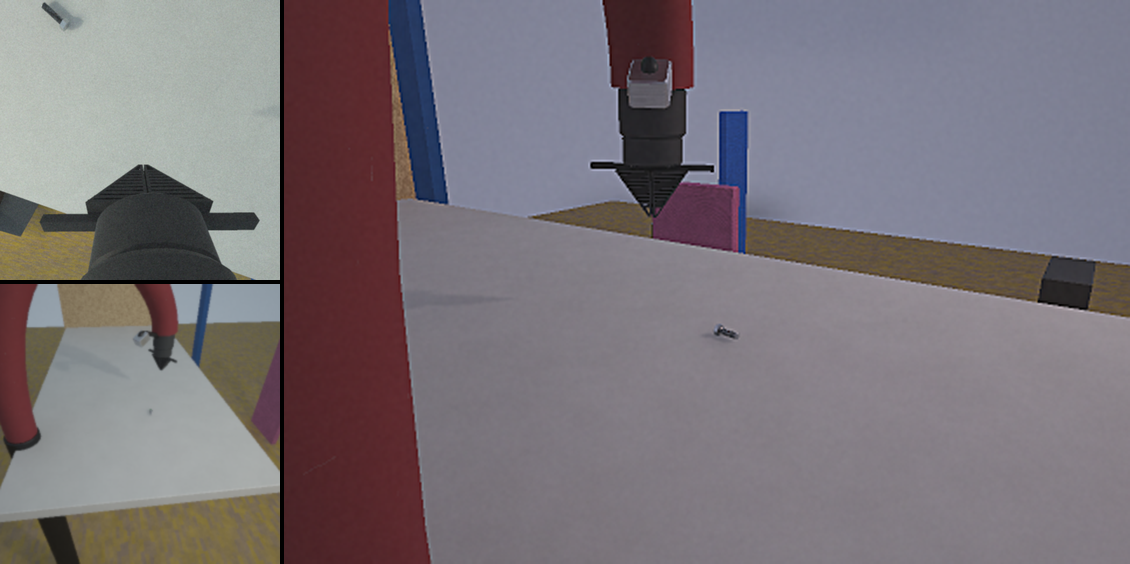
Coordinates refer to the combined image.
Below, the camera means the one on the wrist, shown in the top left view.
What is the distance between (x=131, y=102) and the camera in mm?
205

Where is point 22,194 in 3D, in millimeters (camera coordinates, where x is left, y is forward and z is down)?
(191, 265, 87)

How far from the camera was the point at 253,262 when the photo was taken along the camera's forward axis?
431mm

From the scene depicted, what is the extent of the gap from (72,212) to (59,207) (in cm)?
2.4

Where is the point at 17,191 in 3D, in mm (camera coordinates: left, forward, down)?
(196, 262, 81)

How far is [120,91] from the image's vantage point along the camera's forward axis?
7.80 inches

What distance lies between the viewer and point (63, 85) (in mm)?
189

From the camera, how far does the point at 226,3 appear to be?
0.167 metres

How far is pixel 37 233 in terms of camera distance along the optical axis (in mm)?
1745

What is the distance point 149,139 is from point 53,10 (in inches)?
6.70

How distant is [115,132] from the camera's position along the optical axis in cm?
22.4

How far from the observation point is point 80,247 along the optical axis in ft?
6.300
